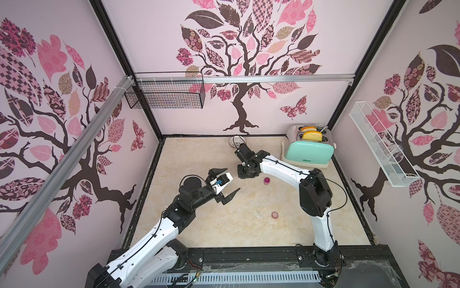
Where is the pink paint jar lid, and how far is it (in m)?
(275, 215), 0.876 m
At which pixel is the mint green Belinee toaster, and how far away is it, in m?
(311, 145), 0.953 m
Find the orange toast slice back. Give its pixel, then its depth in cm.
(306, 128), 97.8 cm
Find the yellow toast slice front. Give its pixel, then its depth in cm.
(313, 135), 95.5 cm
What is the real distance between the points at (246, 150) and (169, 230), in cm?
41.7
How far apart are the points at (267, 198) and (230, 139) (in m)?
0.44
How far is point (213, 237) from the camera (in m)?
0.82
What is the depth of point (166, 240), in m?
0.51
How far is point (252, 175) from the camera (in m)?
0.81
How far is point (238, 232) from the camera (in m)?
0.83
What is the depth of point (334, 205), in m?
0.91
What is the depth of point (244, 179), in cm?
101.0
